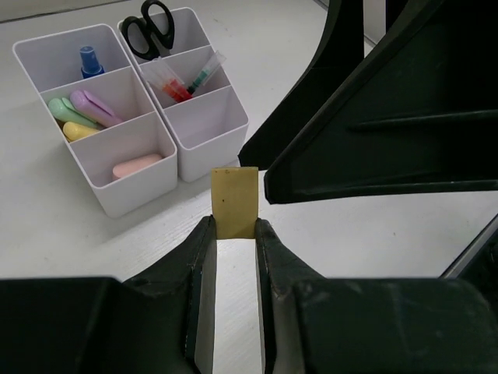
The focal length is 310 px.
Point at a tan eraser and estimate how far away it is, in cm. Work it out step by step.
Pixel: (234, 185)
Edges: (234, 167), (234, 238)
Apparent span = 238 − 167 = 71 px
Real span ≈ 3.2 cm
Depth = focal length × real span / apparent span = 310 × 3.2 / 71 = 14.0 cm
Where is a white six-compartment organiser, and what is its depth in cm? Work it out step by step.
Pixel: (49, 60)
Edges: (101, 24), (177, 181)
Apparent span = √((177 − 101)² + (181 − 24)²) = 174 px
Real span ≈ 18.5 cm
Depth = focal length × real span / apparent span = 310 × 18.5 / 174 = 33.0 cm
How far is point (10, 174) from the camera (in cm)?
35.6
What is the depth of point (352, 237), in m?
0.392
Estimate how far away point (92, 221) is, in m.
0.344
